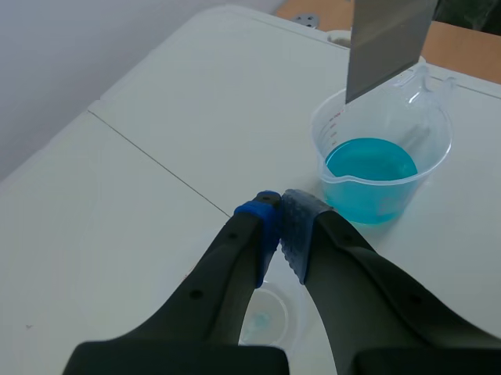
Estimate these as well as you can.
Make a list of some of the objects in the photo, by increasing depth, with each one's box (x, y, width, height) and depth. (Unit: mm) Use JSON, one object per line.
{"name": "clear plastic measuring cup", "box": [312, 66, 143, 157], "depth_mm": 251}
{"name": "clear plastic cup", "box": [240, 248, 66, 111], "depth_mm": 253}

